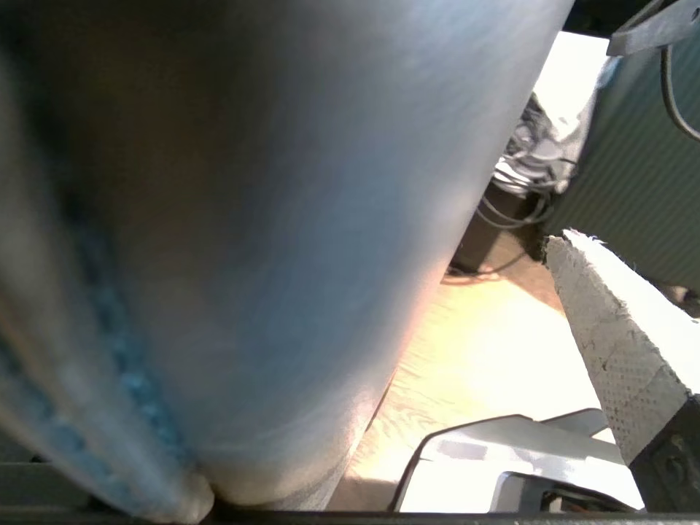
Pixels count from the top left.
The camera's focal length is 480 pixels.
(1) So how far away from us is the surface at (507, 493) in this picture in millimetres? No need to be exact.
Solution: 717
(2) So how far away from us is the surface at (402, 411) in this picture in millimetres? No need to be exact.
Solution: 876
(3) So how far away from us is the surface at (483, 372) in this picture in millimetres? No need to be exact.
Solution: 966
